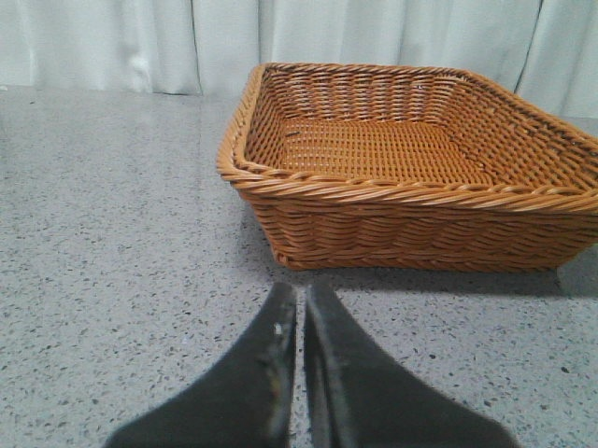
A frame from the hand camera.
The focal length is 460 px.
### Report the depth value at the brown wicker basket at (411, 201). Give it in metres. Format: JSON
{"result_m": 0.214}

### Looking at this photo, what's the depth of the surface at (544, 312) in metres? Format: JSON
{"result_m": 0.248}

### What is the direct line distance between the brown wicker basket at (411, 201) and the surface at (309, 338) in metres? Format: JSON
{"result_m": 0.130}

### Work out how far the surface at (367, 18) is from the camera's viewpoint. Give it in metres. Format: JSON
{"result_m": 0.593}

